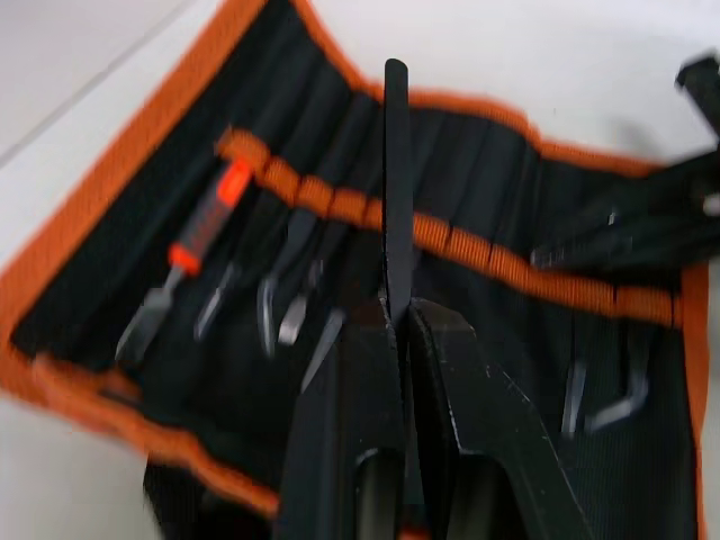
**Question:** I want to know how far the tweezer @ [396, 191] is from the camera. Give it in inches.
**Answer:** 4.5

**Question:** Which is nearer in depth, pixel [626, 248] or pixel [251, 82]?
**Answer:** pixel [626, 248]

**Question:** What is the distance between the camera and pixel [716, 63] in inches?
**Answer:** 6.8

